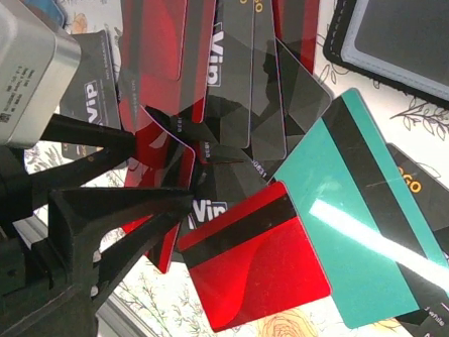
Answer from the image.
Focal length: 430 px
[request] For a person facing the camera, which one is on their right, the teal card @ x=365, y=208 or the red card @ x=254, y=258?
[reply] the red card
[request] If this photo were rotated 90 degrees clockwise, would the red card @ x=254, y=258 end up below or above the teal card @ x=365, y=208?
[reply] above
